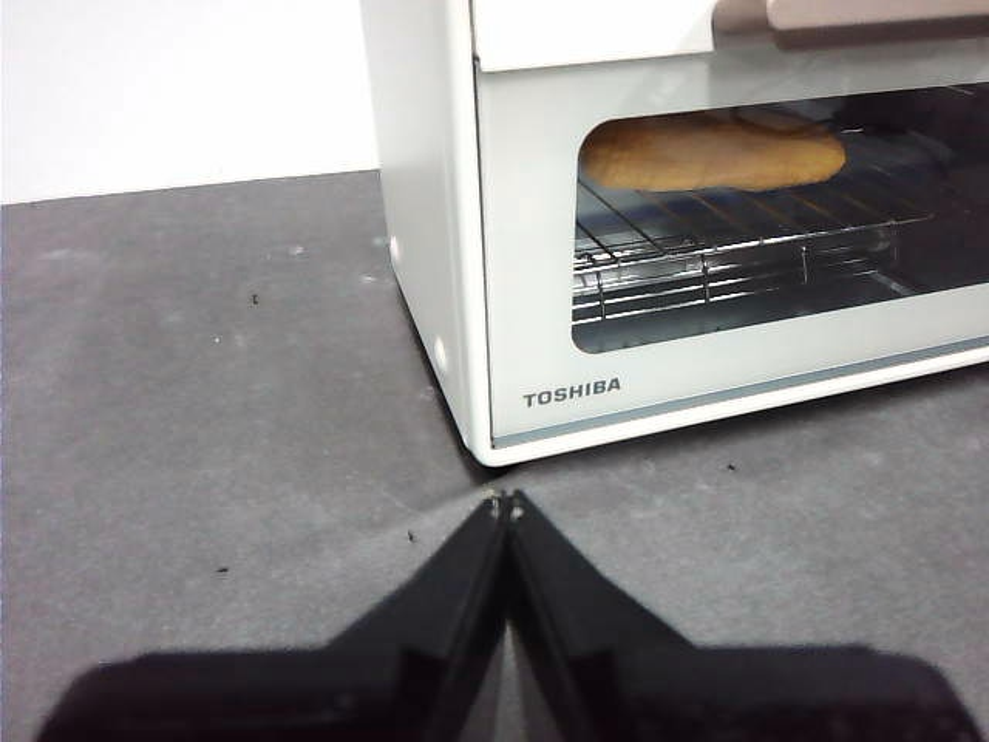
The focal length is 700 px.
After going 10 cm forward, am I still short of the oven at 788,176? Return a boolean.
True
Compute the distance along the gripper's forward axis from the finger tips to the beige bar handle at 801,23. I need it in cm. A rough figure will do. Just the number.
11
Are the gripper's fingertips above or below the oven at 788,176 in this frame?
Below
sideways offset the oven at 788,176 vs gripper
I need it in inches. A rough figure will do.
right: 6
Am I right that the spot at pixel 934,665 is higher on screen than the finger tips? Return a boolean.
False
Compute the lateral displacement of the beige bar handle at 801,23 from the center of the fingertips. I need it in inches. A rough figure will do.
right: 3
